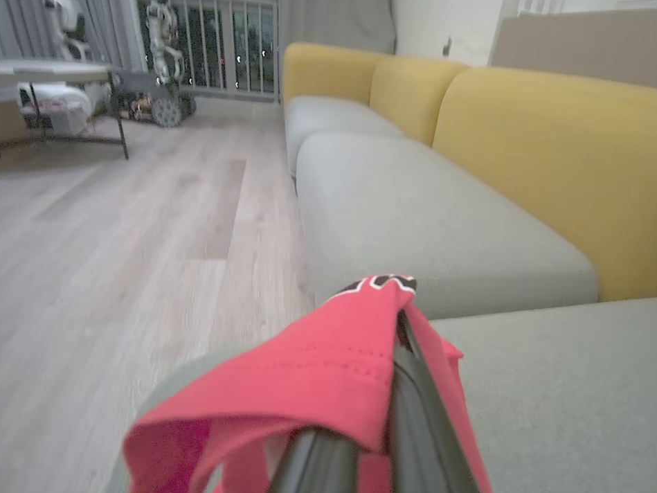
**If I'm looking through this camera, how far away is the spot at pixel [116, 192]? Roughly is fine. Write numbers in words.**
Six feet

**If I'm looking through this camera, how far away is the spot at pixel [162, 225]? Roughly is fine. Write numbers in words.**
Five feet

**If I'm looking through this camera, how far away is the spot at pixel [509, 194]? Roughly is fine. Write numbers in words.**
Three feet

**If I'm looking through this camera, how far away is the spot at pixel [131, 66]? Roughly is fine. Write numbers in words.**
Eleven feet

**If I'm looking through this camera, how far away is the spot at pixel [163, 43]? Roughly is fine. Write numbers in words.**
Nine feet

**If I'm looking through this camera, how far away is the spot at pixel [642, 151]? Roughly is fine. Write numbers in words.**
Two feet

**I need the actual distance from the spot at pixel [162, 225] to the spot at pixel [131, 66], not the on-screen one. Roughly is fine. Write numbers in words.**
Eight feet

